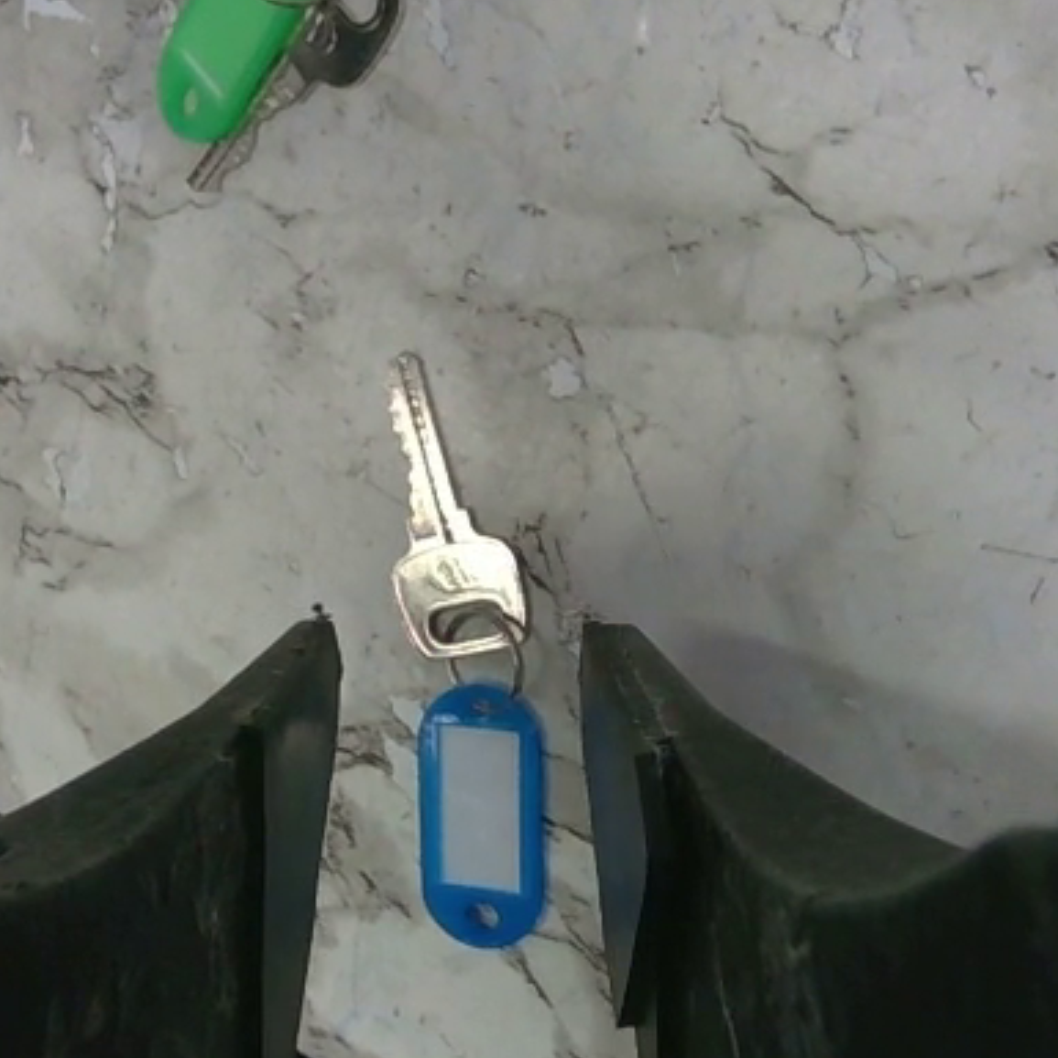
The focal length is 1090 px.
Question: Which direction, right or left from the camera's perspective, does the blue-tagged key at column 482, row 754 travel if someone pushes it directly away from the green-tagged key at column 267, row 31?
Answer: right

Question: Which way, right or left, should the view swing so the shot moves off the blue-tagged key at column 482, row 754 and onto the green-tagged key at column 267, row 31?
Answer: left

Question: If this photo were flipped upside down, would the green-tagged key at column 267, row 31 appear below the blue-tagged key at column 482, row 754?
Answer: yes

